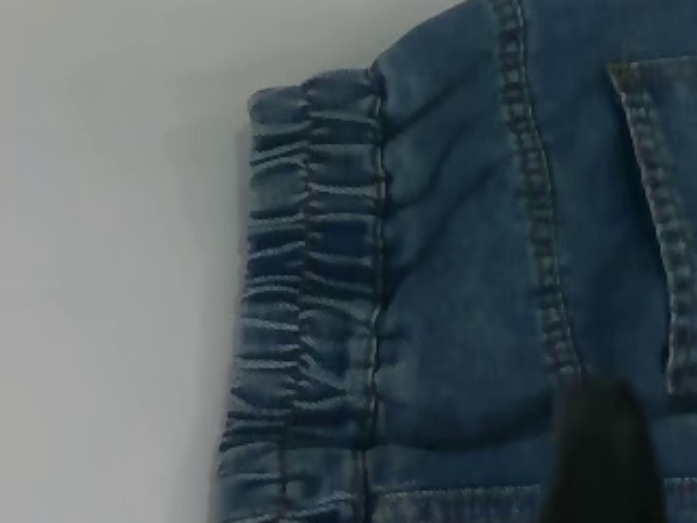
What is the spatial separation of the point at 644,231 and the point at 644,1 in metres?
0.09

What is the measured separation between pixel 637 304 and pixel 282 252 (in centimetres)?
11.2

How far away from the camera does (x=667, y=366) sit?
0.40m

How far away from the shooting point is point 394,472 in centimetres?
37.3

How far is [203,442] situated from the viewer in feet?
1.30

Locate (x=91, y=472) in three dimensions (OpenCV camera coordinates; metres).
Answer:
(-0.073, 0.060, 0.390)

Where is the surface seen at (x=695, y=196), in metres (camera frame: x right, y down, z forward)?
(0.114, -0.021, 0.426)

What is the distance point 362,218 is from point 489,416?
0.234 feet

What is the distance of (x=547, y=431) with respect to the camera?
0.39 metres

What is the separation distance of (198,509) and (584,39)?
197 millimetres

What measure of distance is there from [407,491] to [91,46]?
182 millimetres

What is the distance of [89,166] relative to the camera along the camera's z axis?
425mm

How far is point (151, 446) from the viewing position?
39.4 centimetres

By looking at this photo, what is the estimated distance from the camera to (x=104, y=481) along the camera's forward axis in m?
0.39

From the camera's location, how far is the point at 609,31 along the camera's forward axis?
44.2cm

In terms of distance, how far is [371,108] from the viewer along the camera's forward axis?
1.346 feet

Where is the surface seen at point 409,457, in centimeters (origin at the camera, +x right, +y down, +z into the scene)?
(1.7, 5.5, 37.6)

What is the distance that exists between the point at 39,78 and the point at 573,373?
195mm
